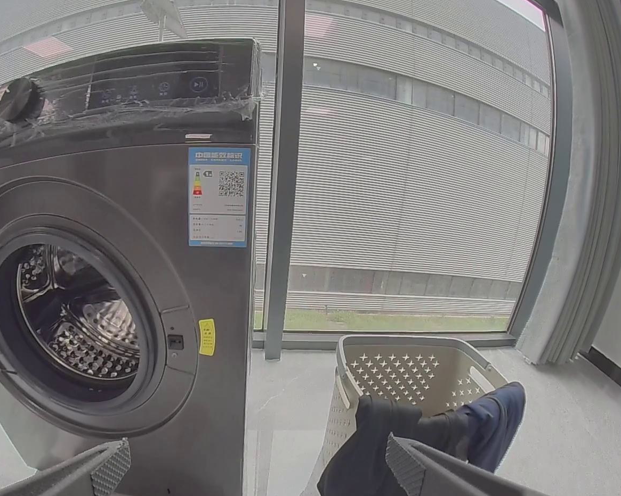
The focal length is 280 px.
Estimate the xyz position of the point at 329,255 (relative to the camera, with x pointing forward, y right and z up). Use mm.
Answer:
(1183, 81, -31)

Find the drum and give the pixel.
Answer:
[77, 314]

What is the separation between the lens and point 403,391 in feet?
2.285

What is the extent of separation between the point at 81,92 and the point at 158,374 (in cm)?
38.3

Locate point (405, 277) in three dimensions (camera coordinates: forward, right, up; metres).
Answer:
(1.289, 0.446, -0.127)

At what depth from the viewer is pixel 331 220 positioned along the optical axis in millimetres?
1153

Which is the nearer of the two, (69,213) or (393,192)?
(69,213)

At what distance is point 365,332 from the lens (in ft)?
4.294

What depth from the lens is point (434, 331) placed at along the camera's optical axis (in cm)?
140.1

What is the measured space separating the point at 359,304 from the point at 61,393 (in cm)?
115.7

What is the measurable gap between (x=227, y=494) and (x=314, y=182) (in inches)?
41.19

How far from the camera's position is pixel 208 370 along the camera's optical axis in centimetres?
33.4

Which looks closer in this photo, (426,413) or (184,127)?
(184,127)

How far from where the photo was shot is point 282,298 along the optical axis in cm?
101.2

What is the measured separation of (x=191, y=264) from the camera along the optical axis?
30.0 centimetres

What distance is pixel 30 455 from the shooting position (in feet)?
1.020

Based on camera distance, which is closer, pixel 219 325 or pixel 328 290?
pixel 219 325

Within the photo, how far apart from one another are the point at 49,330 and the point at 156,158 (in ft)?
1.387
